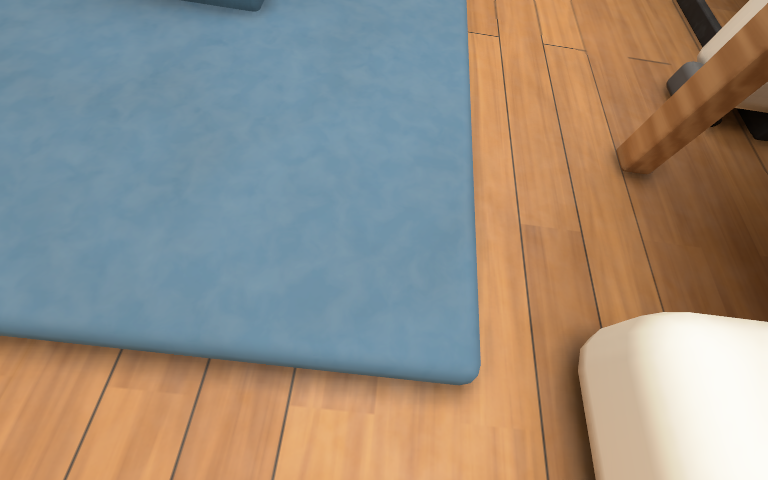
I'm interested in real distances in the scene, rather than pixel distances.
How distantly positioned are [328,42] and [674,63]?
3.354ft

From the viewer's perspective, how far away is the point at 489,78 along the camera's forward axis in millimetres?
882

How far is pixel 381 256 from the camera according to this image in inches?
21.32

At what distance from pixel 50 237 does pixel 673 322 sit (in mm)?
862

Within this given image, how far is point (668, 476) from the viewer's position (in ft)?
1.161

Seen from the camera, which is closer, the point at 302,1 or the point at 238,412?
the point at 238,412

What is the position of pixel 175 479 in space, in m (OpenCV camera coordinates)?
(-0.276, 0.317, 0.443)

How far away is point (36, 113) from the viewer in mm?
602

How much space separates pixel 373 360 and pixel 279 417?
6.44 inches

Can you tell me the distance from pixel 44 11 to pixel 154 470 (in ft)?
3.124

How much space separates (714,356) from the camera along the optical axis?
1.207ft

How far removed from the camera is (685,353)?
0.378 m

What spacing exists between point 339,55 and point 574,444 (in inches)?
33.93

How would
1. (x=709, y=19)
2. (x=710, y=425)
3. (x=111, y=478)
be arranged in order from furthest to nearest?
1. (x=709, y=19)
2. (x=111, y=478)
3. (x=710, y=425)

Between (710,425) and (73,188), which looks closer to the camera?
(710,425)

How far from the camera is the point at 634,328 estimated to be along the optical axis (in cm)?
43.7

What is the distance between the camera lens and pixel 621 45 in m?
1.014

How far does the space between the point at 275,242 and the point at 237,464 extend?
313 mm

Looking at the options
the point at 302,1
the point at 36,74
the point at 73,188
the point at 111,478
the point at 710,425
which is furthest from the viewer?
the point at 302,1

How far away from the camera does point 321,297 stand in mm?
501

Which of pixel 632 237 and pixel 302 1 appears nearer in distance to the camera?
pixel 632 237

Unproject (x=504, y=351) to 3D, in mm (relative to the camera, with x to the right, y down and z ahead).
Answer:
(202, 187, 562)

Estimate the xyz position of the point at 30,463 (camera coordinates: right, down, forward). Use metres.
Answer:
(-0.460, 0.291, 0.435)
